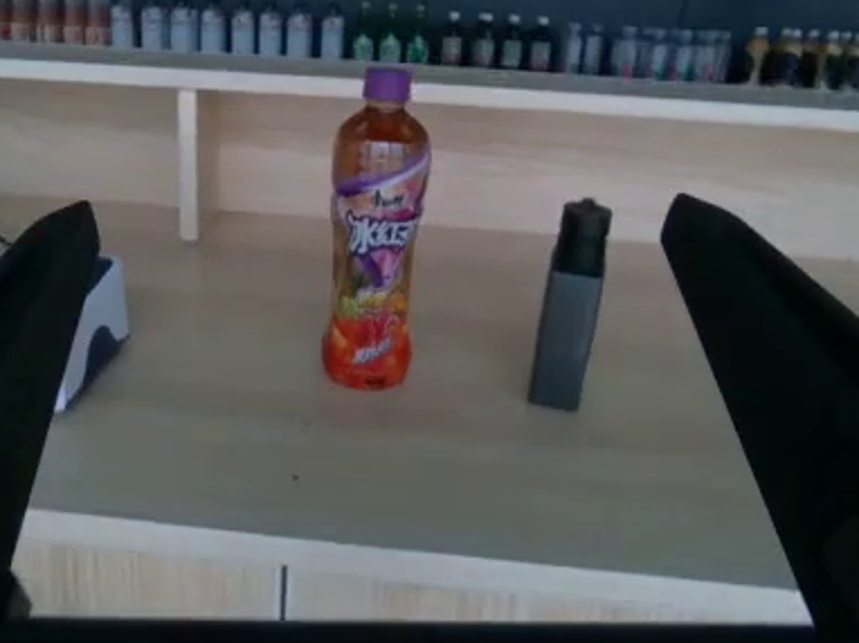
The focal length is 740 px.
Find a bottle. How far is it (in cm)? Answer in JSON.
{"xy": [383, 140], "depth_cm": 43.0}
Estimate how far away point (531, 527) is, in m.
0.40
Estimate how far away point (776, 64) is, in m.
2.04
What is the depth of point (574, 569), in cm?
37.1
